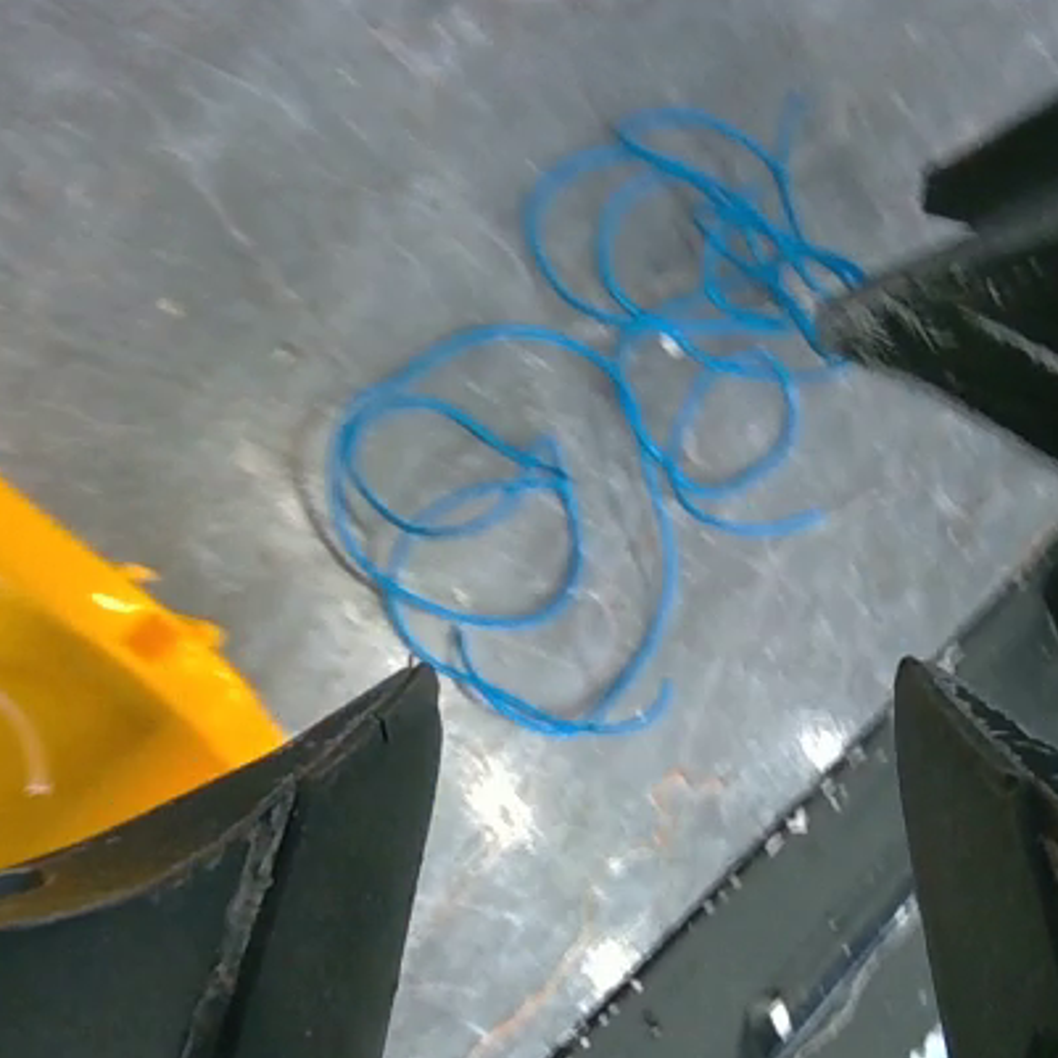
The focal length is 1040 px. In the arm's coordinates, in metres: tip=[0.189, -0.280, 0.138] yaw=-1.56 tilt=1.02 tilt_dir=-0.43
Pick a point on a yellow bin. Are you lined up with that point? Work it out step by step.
Yellow bin: pixel (14, 703)
Where the gripper would land if it went straight down: (367, 639)
Offset right in the image ≈ -0.074 m
Offset up in the image ≈ -0.009 m
Image right, in the arm's axes = (cos(yaw), sin(yaw)) = (cos(-1.56), sin(-1.56)) = (0.011, -1.000)
Image up, in the arm's axes = (-sin(yaw), cos(yaw)) = (1.000, 0.011)
Move = offset right · image right + offset up · image up = -0.074 · (0.011, -1.000) + (-0.009) · (1.000, 0.011) = (-0.010, 0.074) m
New position = tip + move = (0.189, -0.280) + (-0.010, 0.074) = (0.179, -0.206) m
Length of the move = √((-0.010)² + 0.074²) = 0.075 m
Lined up (within 0.02 m)? 0.075 ≥ 0.02, so no
